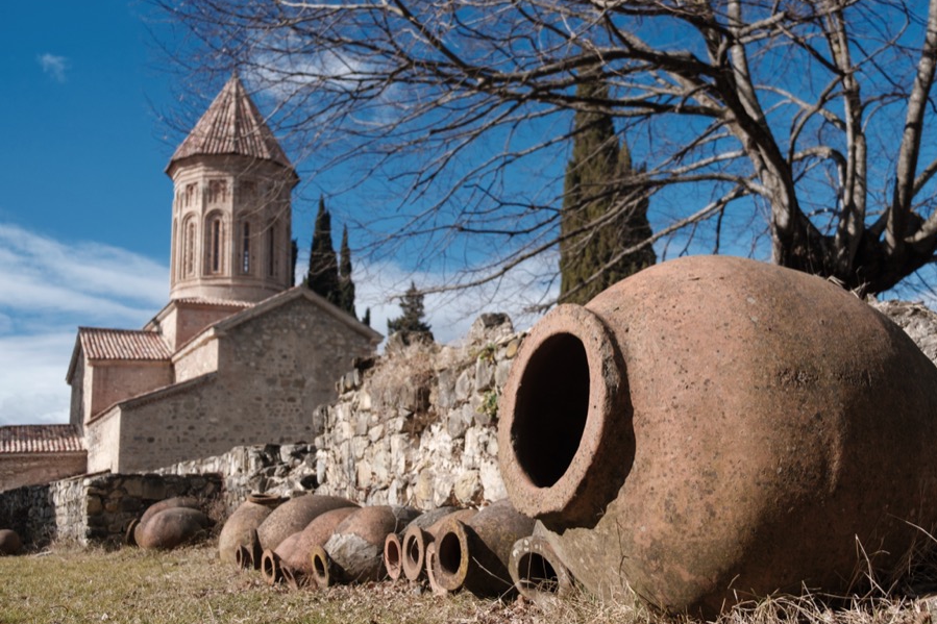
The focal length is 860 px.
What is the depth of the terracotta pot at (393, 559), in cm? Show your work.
Edges: (393, 532), (393, 581)
Actual size ≈ 30.7 cm
Size in the image = 581 - 532 = 49 px
Distance from the camera = focal length × actual size / size in the image = 860 × 30.7 / 49 = 538.8 cm
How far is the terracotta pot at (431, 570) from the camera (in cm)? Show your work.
Edges: (428, 543), (443, 597)
Actual size ≈ 31.5 cm
Size in the image = √((443 - 428)² + (597 - 543)²) = 56 px
Distance from the camera = focal length × actual size / size in the image = 860 × 31.5 / 56 = 483.8 cm
